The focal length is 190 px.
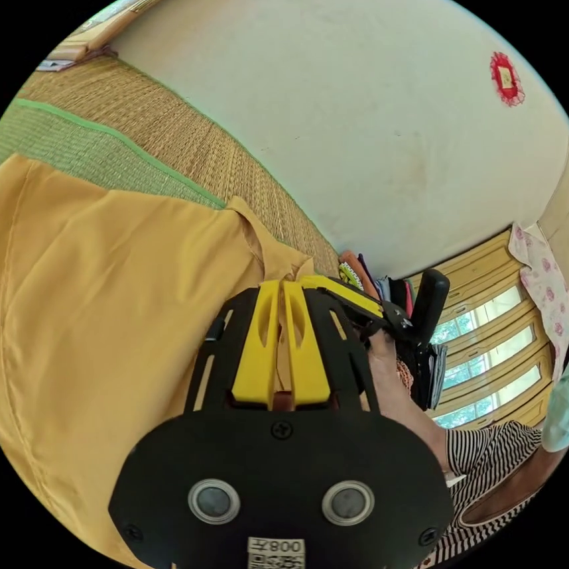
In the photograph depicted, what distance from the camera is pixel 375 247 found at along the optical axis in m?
1.094

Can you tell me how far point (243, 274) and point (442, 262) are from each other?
80.29 inches

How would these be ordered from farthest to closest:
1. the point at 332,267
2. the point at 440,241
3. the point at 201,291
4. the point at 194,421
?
the point at 440,241
the point at 332,267
the point at 201,291
the point at 194,421

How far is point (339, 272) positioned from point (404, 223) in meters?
0.496

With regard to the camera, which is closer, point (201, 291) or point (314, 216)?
point (201, 291)

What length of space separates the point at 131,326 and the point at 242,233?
0.182m

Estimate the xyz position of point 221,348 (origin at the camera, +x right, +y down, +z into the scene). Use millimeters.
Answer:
(-28, 28, 78)

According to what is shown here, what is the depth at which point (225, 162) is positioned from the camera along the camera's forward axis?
0.358 m

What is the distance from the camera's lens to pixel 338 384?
64mm

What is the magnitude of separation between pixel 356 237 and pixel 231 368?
103.8cm

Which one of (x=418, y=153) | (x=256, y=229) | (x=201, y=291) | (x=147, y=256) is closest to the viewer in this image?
(x=147, y=256)

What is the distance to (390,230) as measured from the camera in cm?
95.6

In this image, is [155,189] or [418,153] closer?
[155,189]

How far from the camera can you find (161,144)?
8.33 inches

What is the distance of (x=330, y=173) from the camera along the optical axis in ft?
1.960

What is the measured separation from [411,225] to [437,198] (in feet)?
0.778

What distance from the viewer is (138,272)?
14.4cm

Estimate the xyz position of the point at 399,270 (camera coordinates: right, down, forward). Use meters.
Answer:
(1.023, -0.132, 1.483)

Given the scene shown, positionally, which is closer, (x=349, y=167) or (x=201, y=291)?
(x=201, y=291)

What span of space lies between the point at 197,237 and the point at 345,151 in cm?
58.2

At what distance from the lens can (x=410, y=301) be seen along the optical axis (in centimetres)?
115.1

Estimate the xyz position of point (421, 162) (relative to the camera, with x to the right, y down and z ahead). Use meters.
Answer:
(0.553, -0.495, 0.539)

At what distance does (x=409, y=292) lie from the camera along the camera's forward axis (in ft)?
3.826
